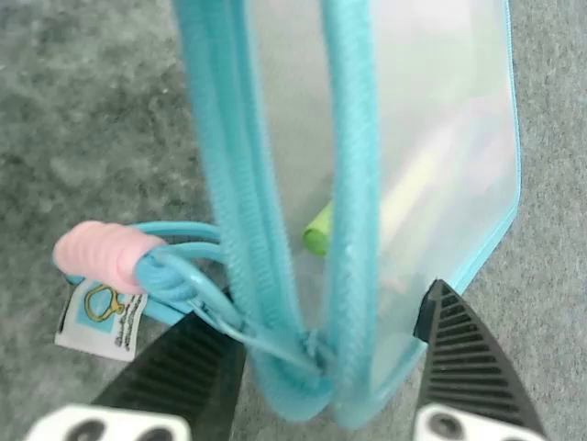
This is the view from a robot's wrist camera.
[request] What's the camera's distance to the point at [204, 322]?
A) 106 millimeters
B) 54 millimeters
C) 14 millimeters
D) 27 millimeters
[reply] A) 106 millimeters
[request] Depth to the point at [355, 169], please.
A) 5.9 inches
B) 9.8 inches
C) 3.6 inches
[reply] C) 3.6 inches
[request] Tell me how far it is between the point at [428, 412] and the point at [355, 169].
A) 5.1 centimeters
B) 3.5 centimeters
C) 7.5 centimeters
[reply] A) 5.1 centimeters
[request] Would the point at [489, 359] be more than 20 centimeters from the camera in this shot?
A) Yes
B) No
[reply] B) No
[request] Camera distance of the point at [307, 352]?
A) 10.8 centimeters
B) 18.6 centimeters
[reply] A) 10.8 centimeters
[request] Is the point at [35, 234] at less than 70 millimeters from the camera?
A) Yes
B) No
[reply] B) No
